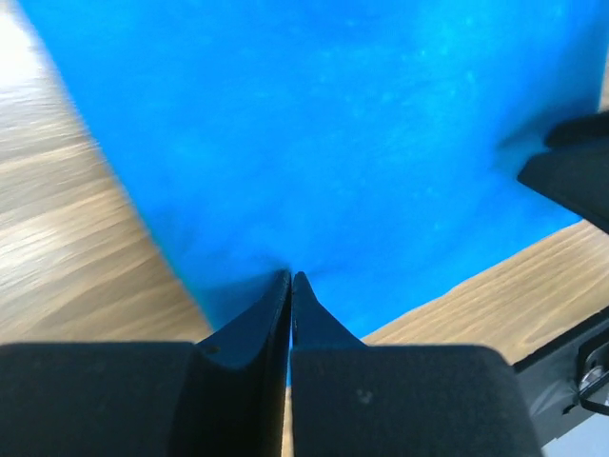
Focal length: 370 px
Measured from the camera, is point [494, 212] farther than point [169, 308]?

yes

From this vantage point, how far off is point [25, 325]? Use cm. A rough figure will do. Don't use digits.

thirteen centimetres

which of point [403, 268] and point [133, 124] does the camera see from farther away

point [403, 268]

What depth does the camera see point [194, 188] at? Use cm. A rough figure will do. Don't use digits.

twelve centimetres

